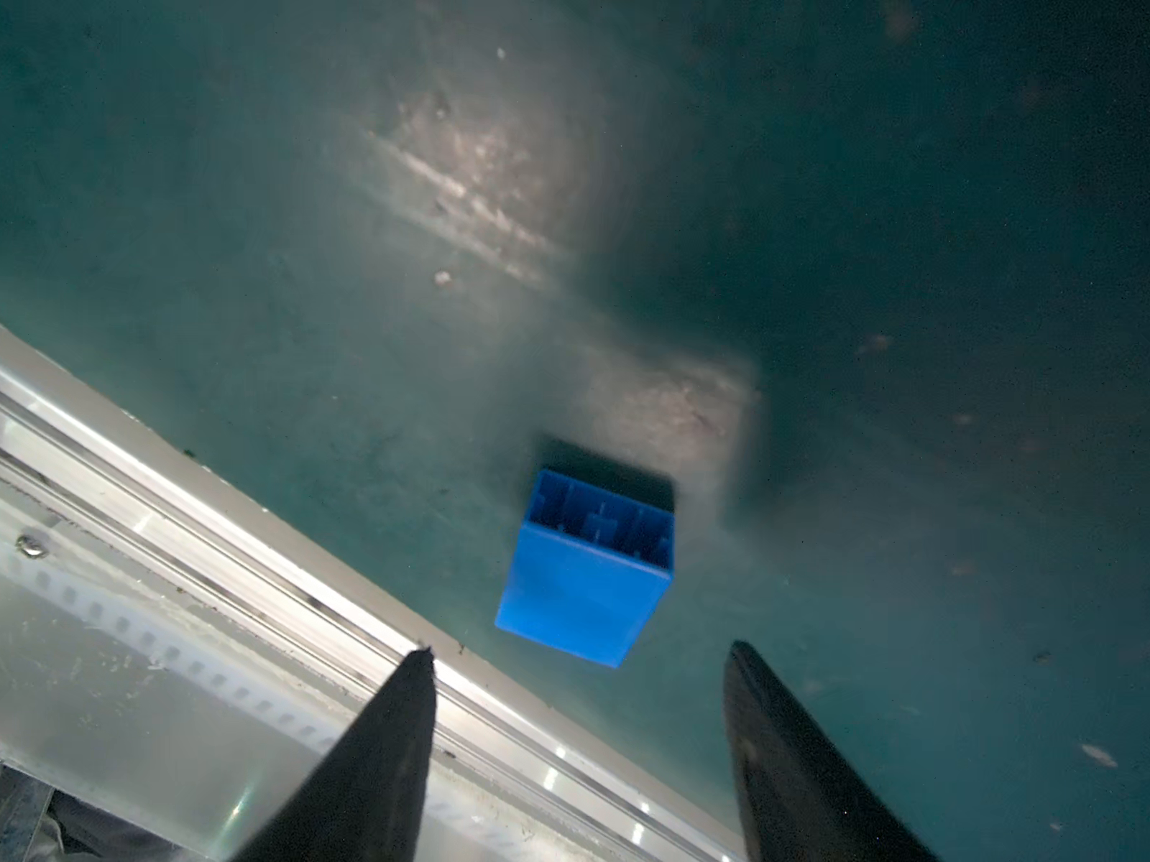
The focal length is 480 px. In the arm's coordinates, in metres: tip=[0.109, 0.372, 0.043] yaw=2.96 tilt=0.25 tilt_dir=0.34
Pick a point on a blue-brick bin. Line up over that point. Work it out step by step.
Blue-brick bin: pixel (591, 567)
Where the gripper would land: (575, 608)
Gap right in the picture: about 0.004 m
Gap up in the picture: about 0.014 m
Picture right, in the arm's axes = (cos(yaw), sin(yaw)) = (cos(2.96), sin(2.96)) = (-0.984, 0.181)
Picture up, in the arm's axes = (-sin(yaw), cos(yaw)) = (-0.181, -0.984)
Move = gap right * picture right + gap up * picture up = 0.004 * (-0.984, 0.181) + 0.014 * (-0.181, -0.984) = (-0.006, -0.013) m
New position = tip + move = (0.109, 0.372) + (-0.006, -0.013) = (0.103, 0.359) m
Length of the move = sqrt((-0.006)^2 + (-0.013)^2) = 0.014 m
Already lined up (within 0.02 m)? 0.014 < 0.02, so yes
